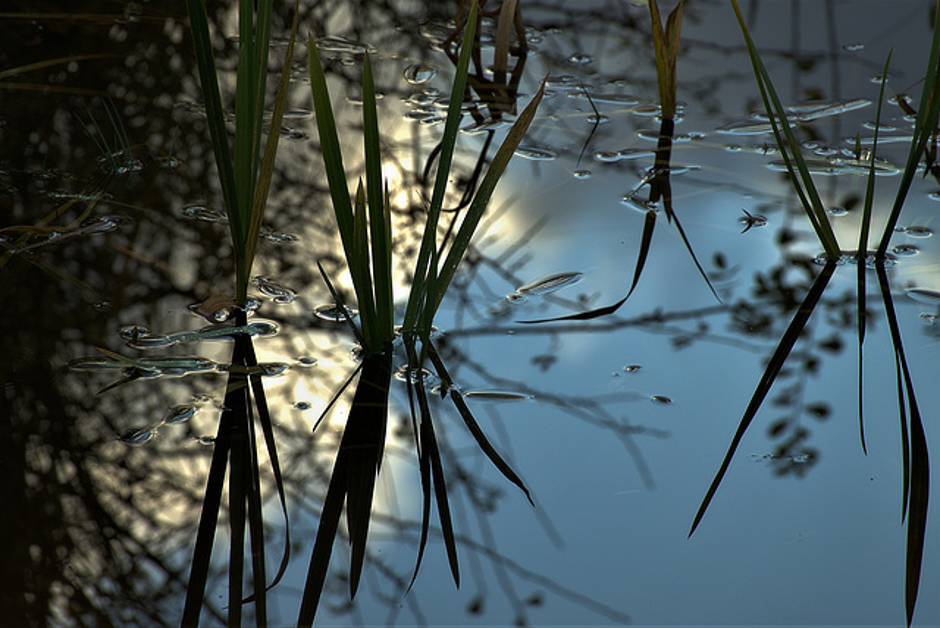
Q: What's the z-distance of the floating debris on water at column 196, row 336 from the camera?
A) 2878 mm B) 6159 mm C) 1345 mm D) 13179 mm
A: C)
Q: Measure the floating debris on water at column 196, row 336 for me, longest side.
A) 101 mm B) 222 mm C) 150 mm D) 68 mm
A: C)
